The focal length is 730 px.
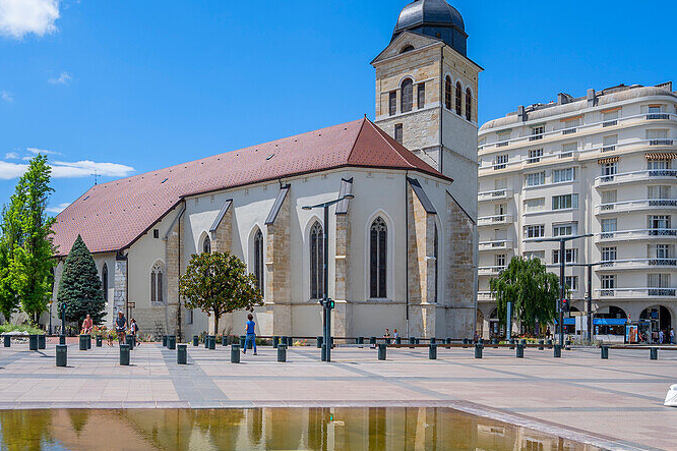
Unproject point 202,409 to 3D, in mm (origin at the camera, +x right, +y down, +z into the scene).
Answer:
(-2568, 3451, 13883)

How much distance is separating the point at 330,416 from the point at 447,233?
34625mm

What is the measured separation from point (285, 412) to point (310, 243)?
31009 mm

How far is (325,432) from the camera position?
1195 cm

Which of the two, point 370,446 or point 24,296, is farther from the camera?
point 24,296

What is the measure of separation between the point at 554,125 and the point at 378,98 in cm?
2571

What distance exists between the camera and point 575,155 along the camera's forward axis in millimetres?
67898

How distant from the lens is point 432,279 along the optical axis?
43200 mm

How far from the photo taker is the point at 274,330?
143ft

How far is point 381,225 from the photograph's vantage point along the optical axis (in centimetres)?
4386

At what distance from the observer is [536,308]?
55.9 meters

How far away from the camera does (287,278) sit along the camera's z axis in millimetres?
44737

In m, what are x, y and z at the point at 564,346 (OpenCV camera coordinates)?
(13.27, 7.07, 45.66)

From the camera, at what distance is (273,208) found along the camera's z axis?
147 feet

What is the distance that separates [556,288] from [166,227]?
2926 centimetres

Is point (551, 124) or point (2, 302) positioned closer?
point (2, 302)

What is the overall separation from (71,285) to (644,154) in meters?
47.6

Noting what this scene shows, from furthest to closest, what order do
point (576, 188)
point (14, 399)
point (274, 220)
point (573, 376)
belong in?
point (576, 188)
point (274, 220)
point (573, 376)
point (14, 399)

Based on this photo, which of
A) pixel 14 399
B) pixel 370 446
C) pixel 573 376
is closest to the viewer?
pixel 370 446

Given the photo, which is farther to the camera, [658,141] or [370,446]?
[658,141]

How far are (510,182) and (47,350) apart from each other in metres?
50.9

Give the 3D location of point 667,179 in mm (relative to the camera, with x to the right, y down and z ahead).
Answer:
(26911, -3908, 63235)

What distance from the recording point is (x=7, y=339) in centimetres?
3383
